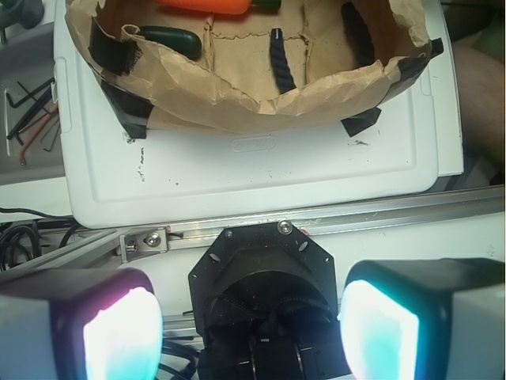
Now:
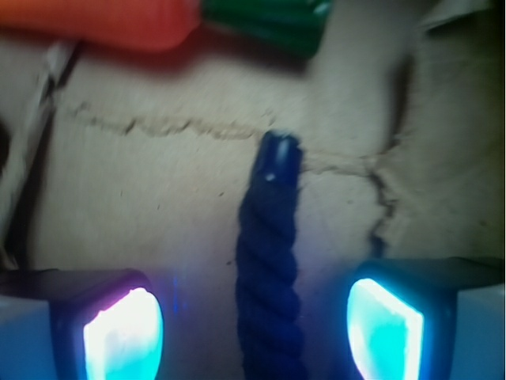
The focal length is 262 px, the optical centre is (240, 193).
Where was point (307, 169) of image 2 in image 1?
[284, 39]
